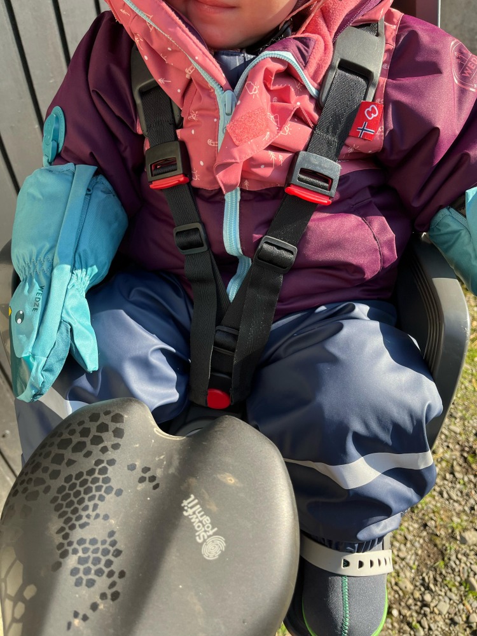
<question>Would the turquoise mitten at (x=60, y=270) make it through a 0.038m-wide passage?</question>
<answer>No.</answer>
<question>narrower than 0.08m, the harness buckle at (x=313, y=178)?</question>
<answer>Yes.</answer>
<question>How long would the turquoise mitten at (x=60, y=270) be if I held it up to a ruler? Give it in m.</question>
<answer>Approximately 0.208m.</answer>
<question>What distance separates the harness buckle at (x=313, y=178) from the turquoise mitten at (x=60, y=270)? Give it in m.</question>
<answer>Approximately 0.235m.</answer>
